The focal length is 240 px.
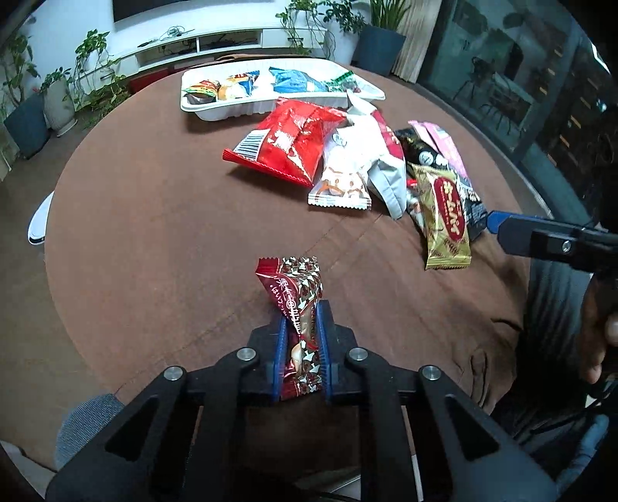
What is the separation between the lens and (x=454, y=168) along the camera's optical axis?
0.19m

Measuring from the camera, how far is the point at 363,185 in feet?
0.62

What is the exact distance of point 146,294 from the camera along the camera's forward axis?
0.14m

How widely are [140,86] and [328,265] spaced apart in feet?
8.26

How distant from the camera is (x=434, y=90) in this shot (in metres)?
2.22

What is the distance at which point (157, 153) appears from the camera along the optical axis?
8.87 inches

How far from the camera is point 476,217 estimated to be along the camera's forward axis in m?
0.18

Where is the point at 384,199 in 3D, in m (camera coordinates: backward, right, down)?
(-0.188, 0.066, -0.041)

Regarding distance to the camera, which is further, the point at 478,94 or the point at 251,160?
the point at 478,94

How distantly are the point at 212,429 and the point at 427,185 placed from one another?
0.676 feet

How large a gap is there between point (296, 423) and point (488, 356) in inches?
6.04

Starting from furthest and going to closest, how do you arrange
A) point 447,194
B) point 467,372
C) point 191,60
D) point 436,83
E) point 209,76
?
point 436,83 → point 191,60 → point 209,76 → point 447,194 → point 467,372

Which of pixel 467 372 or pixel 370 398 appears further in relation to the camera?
pixel 467 372

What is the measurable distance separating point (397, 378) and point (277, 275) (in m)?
0.07

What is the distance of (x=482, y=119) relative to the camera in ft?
6.31

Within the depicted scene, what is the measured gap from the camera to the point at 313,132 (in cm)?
20.1

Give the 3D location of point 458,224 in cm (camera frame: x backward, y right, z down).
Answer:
(-16.8, 12.8, -2.0)
